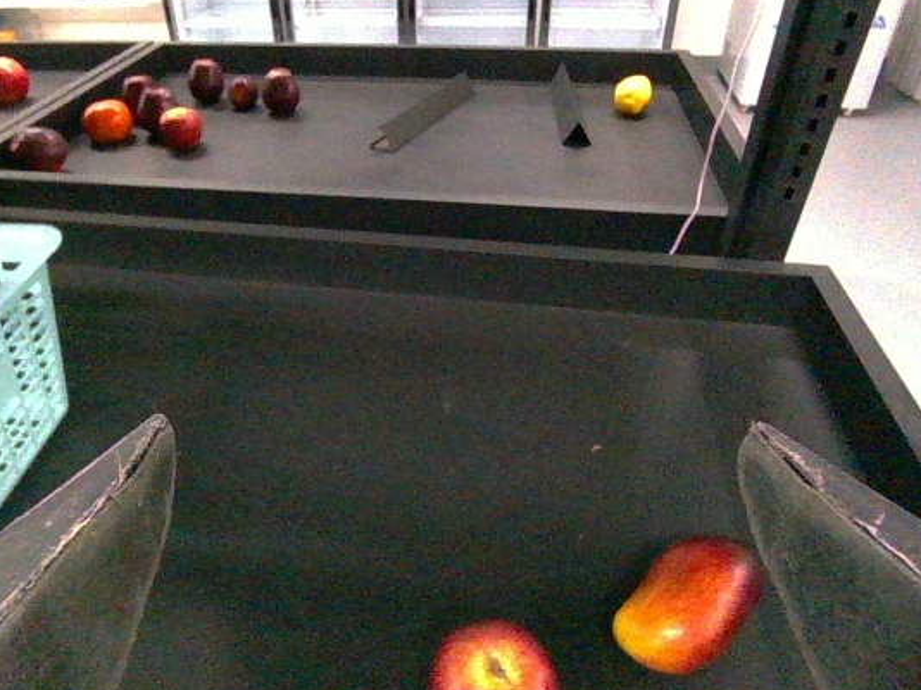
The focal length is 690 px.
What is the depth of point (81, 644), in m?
0.075
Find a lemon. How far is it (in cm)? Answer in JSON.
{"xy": [635, 88], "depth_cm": 129.0}
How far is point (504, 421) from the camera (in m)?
0.652
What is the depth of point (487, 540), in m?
0.543
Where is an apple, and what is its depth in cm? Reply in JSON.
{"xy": [490, 658], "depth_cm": 40.6}
